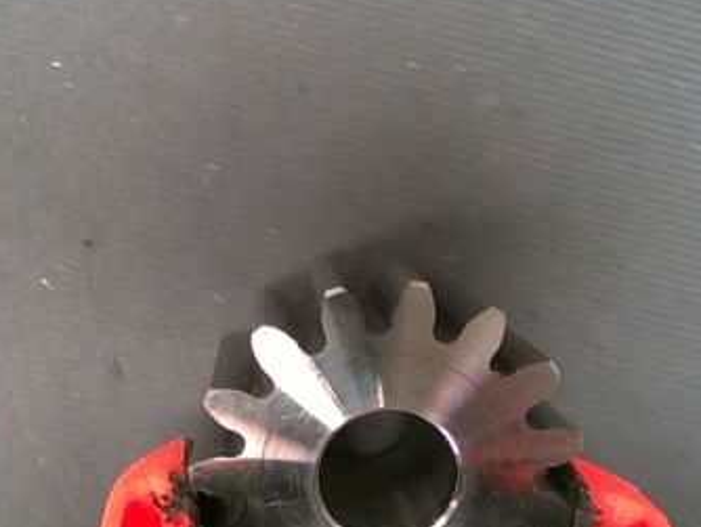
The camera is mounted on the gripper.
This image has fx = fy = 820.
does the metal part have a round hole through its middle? Yes, there's a round hole in its center.
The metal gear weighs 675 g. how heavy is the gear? The gear weighs 675 g.
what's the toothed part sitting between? It's between the two red gripper fingers.
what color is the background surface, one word Gray
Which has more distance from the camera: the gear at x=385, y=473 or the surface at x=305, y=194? It's the surface at x=305, y=194.
